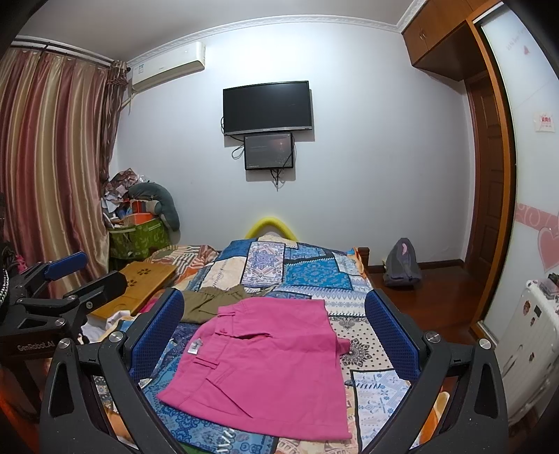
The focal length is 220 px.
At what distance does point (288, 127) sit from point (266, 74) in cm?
59.0

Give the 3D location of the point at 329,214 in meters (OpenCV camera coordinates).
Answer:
(0.486, -0.150, 1.816)

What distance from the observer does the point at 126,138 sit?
1.839m

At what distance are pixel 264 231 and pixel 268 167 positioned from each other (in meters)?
0.556

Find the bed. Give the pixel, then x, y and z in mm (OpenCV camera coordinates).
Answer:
[314, 276], at (157, 168, 798)

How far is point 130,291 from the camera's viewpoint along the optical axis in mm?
804

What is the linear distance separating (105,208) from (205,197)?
1048mm

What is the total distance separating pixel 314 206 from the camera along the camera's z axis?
181.2cm

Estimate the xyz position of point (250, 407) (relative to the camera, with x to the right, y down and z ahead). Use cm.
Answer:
(-3.4, 26.5, 24.6)

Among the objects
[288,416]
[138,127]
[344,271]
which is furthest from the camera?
[138,127]

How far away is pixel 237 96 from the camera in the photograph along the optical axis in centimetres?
156.6

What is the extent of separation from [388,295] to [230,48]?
2.650 meters

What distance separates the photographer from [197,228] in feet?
6.525

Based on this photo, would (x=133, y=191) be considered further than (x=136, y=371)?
Yes

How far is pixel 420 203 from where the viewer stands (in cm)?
167.5

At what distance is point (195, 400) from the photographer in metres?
0.246

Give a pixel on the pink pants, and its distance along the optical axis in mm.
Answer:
(266, 364), 364 mm

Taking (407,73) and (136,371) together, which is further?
(407,73)

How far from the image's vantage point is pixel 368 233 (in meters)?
1.819
